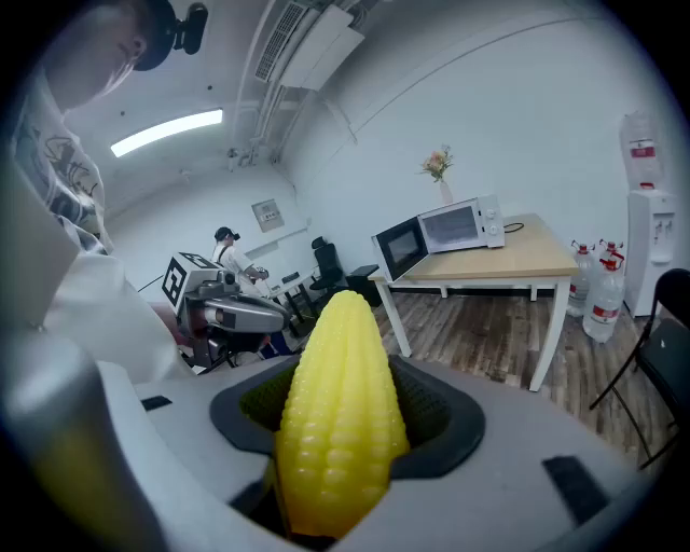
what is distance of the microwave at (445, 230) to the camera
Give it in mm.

793 millimeters

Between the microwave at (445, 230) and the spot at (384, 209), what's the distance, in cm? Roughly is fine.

120 centimeters

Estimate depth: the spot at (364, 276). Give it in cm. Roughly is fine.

209 centimeters

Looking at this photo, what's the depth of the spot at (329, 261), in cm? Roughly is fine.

302 centimeters

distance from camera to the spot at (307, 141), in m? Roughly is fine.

2.12 meters

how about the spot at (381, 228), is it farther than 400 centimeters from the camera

No

